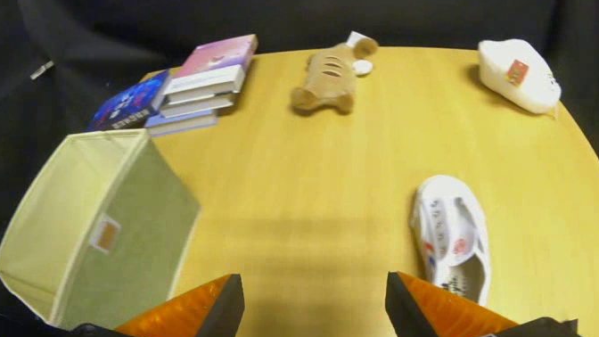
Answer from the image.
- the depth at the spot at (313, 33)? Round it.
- 72cm
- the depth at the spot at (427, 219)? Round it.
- 30cm
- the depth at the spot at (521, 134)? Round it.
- 39cm
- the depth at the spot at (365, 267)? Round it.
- 32cm
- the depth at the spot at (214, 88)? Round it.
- 51cm
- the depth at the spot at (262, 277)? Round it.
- 33cm
